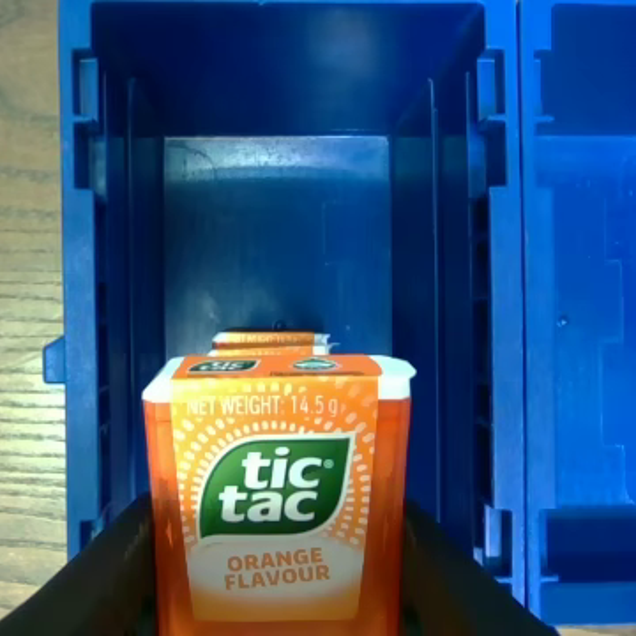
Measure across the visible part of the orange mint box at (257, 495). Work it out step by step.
Real span ≈ 3.6 cm
Opposite edges: (152, 495), (403, 495)
Apparent span = 403 - 152 = 251 px
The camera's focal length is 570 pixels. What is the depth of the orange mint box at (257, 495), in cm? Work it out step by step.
Depth = focal length · real span / apparent span = 570 · 3.6 / 251 = 8.2 cm
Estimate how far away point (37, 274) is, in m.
0.20
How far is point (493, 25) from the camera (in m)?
0.12
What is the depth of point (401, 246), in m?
0.19
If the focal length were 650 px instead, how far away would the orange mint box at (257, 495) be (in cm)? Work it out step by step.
Depth = focal length · real span / apparent span = 650 · 3.6 / 251 = 9.3 cm
